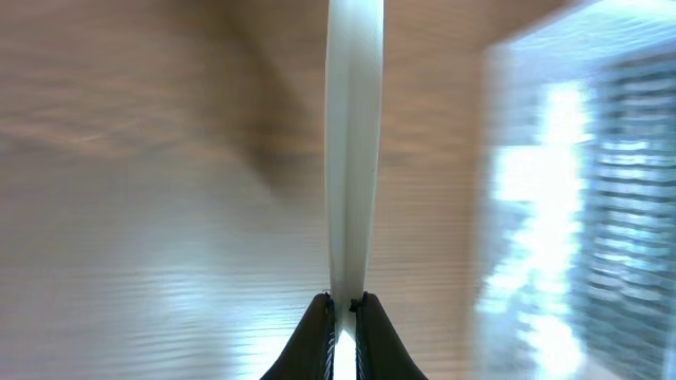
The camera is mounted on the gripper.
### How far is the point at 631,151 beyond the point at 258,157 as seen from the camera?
about 2.0 in

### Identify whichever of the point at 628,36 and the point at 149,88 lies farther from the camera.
the point at 628,36

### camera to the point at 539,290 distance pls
about 12.4 in

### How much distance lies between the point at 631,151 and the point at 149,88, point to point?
about 14.2 in

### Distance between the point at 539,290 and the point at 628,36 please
about 8.7 in

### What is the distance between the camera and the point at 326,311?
about 3.1 in

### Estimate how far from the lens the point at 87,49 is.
about 7.4 in

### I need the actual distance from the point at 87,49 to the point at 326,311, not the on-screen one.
about 8.1 in

